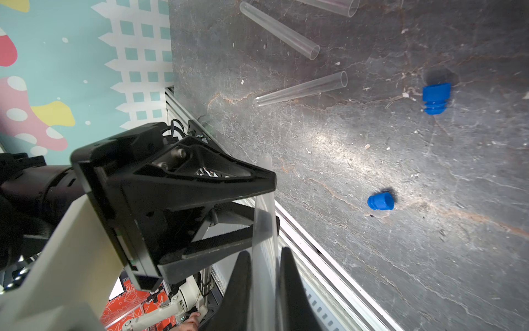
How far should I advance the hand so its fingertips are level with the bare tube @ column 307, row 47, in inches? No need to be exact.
Looking down the gripper's axis, the fingertips are behind the bare tube @ column 307, row 47 by 7 in.
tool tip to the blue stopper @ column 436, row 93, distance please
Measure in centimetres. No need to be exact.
The distance from the fingertips to the blue stopper @ column 436, row 93 is 17 cm.
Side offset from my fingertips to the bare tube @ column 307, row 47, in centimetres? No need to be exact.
Laterally, the bare tube @ column 307, row 47 lies away from the gripper tips by 5 cm right.
